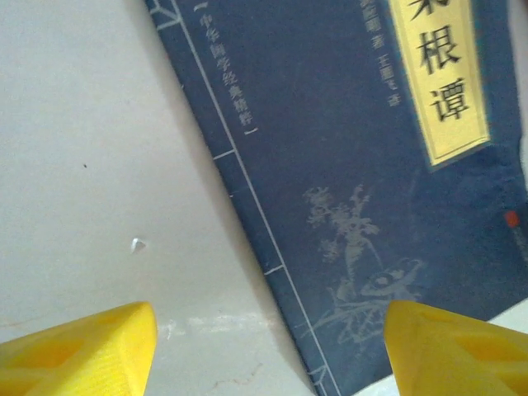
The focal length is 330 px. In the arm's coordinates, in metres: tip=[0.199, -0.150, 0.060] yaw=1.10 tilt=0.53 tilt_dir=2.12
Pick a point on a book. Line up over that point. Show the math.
Book: pixel (346, 165)
Spot straight below the gripper: (240, 278)
Error right in the picture: about 0.041 m
Error up in the picture: about 0.047 m
Picture right, in the arm's axes = (cos(yaw), sin(yaw)) = (cos(1.10), sin(1.10)) = (0.454, 0.891)
Picture up, in the arm's axes = (-sin(yaw), cos(yaw)) = (-0.891, 0.454)
Move = error right * picture right + error up * picture up = 0.041 * (0.454, 0.891) + 0.047 * (-0.891, 0.454) = (-0.023, 0.058) m
New position = tip + move = (0.199, -0.150) + (-0.023, 0.058) = (0.176, -0.092) m
Distance to move = sqrt((-0.023)^2 + 0.058^2) = 0.062 m
Lined up already (within 0.02 m)? 0.062 >= 0.02, so no
